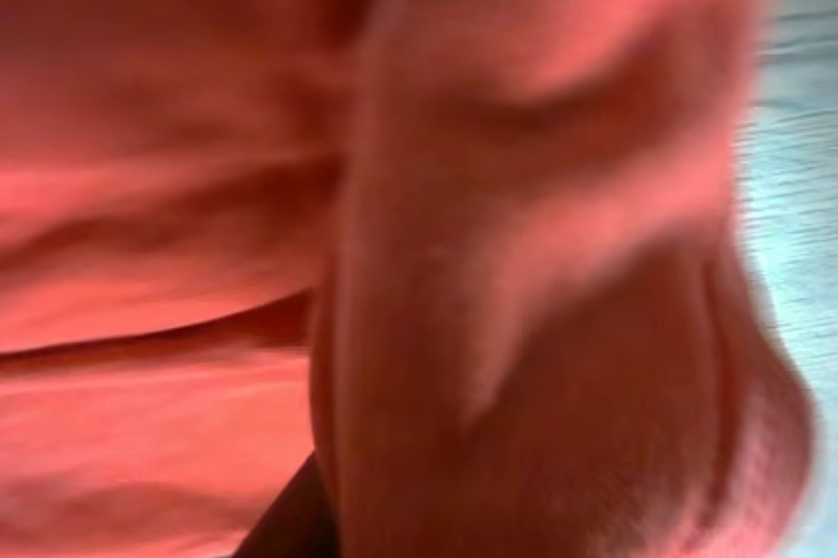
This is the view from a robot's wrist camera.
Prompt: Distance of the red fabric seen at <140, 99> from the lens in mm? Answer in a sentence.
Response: Relative to the camera, the red fabric seen at <140, 99> sits at a depth of 121 millimetres.

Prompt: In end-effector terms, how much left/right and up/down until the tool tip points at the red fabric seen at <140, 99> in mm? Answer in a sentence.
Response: Before approaching the red fabric seen at <140, 99>, the arm must first move 46 millimetres left and 45 millimetres up.

